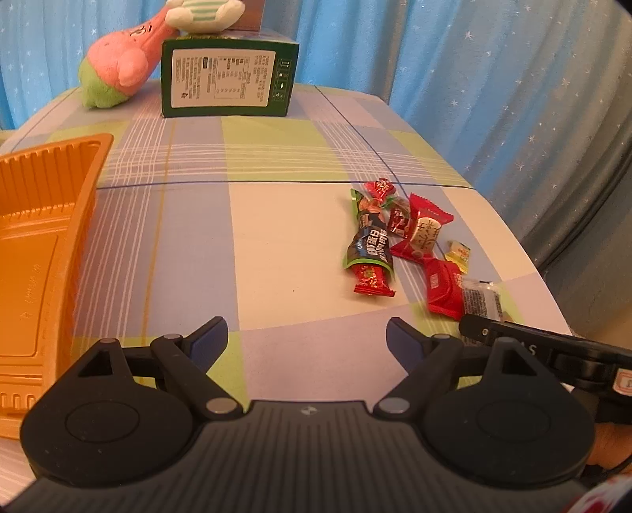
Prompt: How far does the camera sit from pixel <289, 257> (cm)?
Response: Looks like 26.1 centimeters.

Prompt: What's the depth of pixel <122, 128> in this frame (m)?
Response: 0.352 meters.

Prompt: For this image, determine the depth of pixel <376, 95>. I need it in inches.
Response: Roughly 26.9 inches from the viewpoint.

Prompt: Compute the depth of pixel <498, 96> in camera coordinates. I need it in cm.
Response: Estimated at 66.9 centimeters.

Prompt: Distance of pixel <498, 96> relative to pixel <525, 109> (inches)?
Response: roughly 4.9 inches

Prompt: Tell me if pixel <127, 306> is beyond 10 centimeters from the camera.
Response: yes

